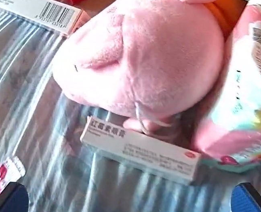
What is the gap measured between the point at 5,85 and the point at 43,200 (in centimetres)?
10.8

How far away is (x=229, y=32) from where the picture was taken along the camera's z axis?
0.431 ft

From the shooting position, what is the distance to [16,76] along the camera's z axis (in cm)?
20.5

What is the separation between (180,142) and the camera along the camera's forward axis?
6.03 inches

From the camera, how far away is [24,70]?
208 mm

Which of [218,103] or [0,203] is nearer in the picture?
[0,203]

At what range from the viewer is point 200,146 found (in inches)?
5.58

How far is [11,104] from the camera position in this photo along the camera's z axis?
0.192 meters

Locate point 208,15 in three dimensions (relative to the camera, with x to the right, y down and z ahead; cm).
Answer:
(4.2, -4.9, 12.4)

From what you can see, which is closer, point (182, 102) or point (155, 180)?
point (182, 102)

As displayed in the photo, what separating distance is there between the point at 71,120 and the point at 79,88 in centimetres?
4.3

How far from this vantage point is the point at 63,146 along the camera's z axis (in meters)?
0.173

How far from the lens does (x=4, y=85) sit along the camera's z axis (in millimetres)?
201

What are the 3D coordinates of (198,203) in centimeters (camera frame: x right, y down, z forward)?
(4.4, 6.3, 15.0)

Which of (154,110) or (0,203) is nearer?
(0,203)

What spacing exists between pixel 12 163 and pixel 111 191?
70mm

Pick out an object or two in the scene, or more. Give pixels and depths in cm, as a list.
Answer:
- small white medicine box (140,149): 14.3 cm

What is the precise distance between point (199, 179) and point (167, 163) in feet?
0.112
